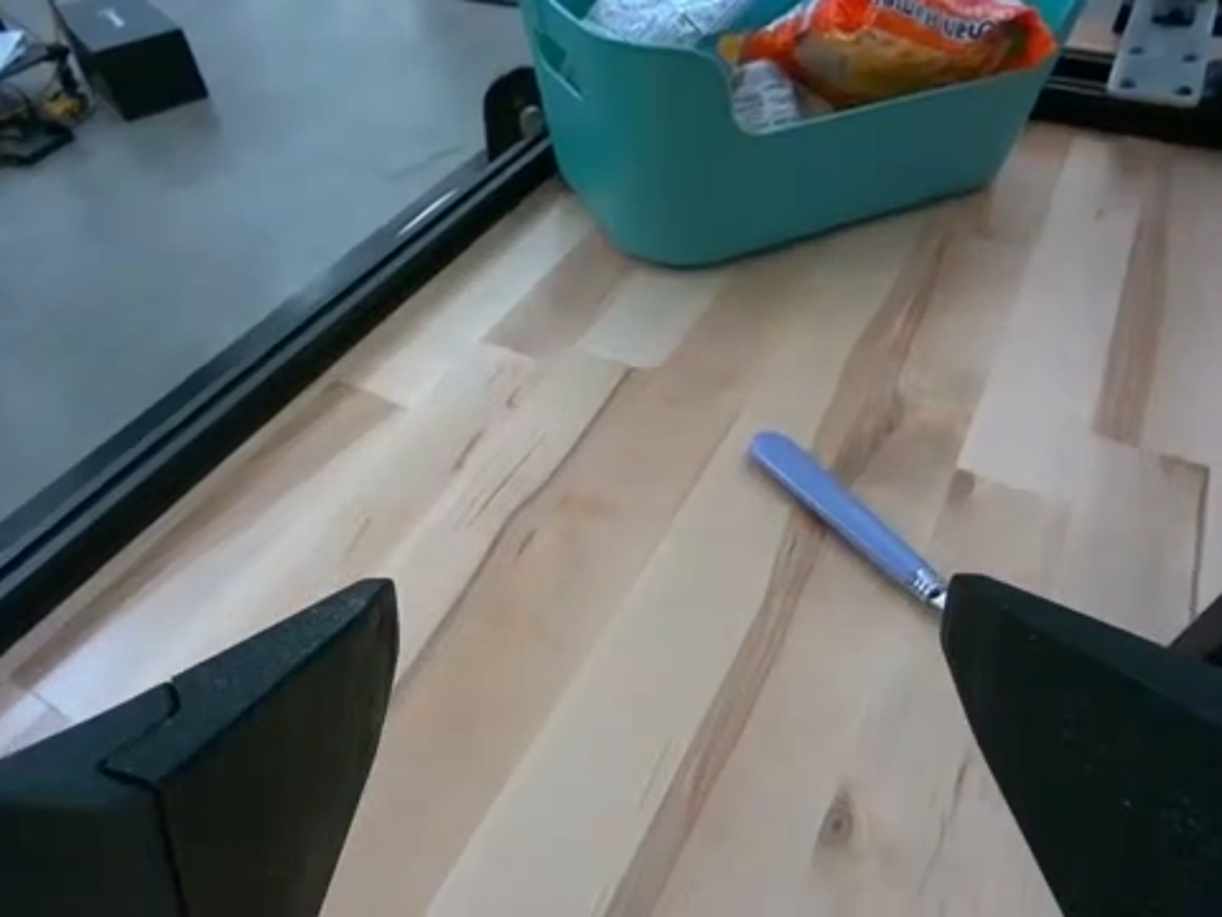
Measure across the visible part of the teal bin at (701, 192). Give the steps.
Physical span ~ 24.4 cm
Opposite edges: (547, 121), (986, 182)
Span in the image = sqrt((986 - 547)**2 + (182 - 121)**2) = 443 px
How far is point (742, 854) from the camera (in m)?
0.233
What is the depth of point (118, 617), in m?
0.298
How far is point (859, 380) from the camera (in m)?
0.364
